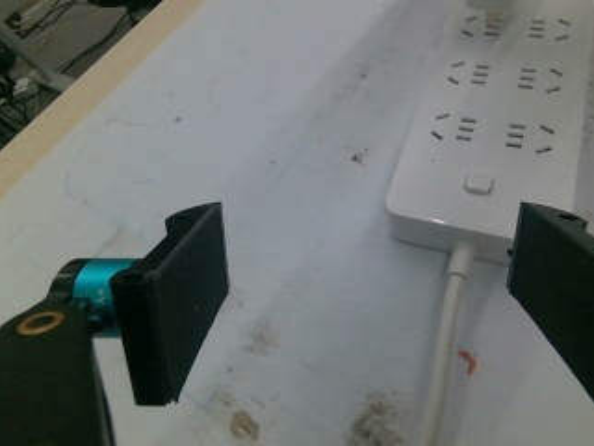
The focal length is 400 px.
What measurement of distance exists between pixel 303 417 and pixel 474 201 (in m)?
0.133

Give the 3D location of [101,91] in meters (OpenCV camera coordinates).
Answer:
(-0.183, -0.123, 0.395)

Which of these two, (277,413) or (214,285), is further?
(277,413)

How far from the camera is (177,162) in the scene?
1.002 ft

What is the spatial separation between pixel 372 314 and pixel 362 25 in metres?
0.238

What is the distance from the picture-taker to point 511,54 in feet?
0.745

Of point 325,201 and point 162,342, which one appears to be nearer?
point 162,342

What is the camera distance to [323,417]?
0.629 ft

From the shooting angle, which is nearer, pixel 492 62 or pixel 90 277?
pixel 90 277

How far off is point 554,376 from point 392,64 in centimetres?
22.7

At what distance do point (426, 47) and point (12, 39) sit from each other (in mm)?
1662

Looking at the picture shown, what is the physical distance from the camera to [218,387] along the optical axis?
0.214 m

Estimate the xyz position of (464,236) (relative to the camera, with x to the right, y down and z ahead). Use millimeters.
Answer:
(82, 7, 189)

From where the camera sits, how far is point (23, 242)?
0.311 meters

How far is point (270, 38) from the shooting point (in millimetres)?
348

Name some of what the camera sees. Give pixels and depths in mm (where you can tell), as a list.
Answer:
- white cord [444,354]
- strip [496,119]: 209 mm

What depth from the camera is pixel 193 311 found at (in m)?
0.088

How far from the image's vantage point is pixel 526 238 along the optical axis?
98 mm
